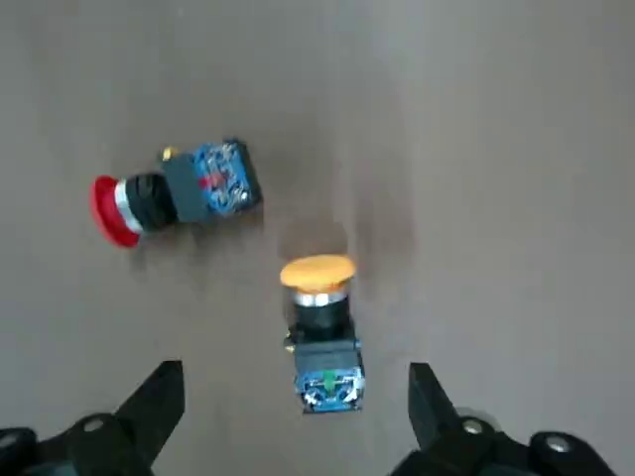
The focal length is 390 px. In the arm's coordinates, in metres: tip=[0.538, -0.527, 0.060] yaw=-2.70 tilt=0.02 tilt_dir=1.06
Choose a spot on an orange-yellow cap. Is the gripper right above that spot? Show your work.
Orange-yellow cap: at (320, 273)
Going straight down, the gripper lands at: (303, 342)
Error right in the image ≈ 0.008 m
Error up in the image ≈ 0.031 m
Image right, in the arm's axes = (cos(yaw), sin(yaw)) = (cos(-2.70), sin(-2.70)) = (-0.904, -0.427)
Image up, in the arm's axes = (-sin(yaw), cos(yaw)) = (0.427, -0.904)
Move = error right · image right + error up · image up = 0.008 · (-0.904, -0.427) + 0.031 · (0.427, -0.904) = (0.006, -0.031) m
Target = tip + move = (0.538, -0.527) + (0.006, -0.031) = (0.544, -0.558) m
Length of the move = √(0.006² + (-0.031)²) = 0.032 m
Lined up (within 0.02 m)? 0.032 ≥ 0.02, so no
